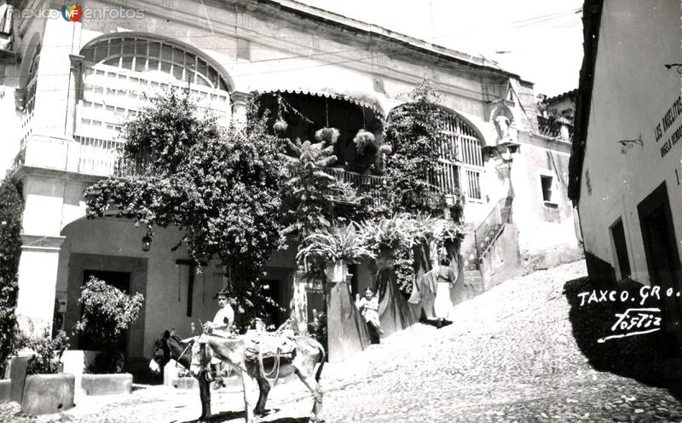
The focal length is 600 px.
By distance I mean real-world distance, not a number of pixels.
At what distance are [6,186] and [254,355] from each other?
9.13 metres

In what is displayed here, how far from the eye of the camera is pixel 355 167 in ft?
70.6

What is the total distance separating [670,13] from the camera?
682 centimetres

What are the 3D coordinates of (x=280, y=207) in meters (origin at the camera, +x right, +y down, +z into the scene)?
(-1.68, -0.11, 16.48)

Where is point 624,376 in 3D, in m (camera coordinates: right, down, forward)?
(3.77, 2.20, 7.95)

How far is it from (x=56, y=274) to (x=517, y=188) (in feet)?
54.3

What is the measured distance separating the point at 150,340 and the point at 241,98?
756 centimetres

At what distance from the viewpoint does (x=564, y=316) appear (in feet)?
39.7

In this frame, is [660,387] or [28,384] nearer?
[660,387]

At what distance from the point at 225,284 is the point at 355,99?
7.50 m

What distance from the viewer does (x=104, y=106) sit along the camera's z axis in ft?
52.2

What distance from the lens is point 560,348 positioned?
10.3 m

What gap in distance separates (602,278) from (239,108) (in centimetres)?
1091

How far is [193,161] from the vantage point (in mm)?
15195

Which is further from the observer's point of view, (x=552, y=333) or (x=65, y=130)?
(x=65, y=130)

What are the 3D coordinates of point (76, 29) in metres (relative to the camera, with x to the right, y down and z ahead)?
(-6.88, -4.73, 15.52)

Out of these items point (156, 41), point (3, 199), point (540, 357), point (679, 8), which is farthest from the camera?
point (156, 41)

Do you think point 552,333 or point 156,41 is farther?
point 156,41

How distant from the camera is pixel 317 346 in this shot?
357 inches

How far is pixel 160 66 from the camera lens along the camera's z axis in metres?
17.1

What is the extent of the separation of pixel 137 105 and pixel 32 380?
26.1 ft

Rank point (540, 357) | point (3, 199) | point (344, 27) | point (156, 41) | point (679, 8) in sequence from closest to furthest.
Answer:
point (679, 8) → point (540, 357) → point (3, 199) → point (156, 41) → point (344, 27)

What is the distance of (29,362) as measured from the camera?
40.5 ft
